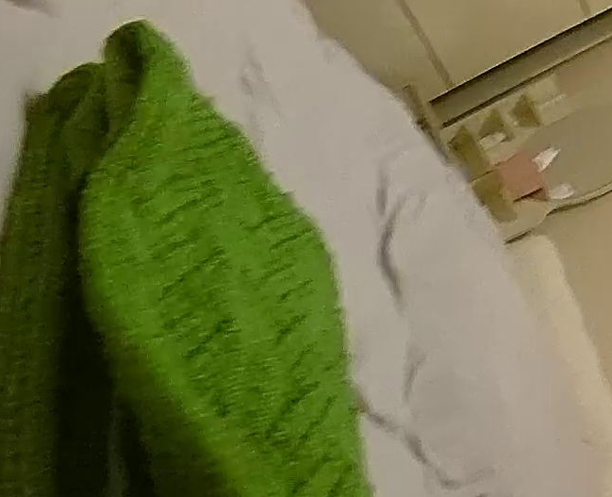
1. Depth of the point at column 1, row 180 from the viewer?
About 232 mm
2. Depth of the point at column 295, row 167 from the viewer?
About 688 mm
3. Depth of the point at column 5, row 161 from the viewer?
About 239 mm
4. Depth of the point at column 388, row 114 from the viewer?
About 1266 mm
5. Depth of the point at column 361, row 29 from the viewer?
About 2324 mm
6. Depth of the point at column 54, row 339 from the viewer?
About 182 mm
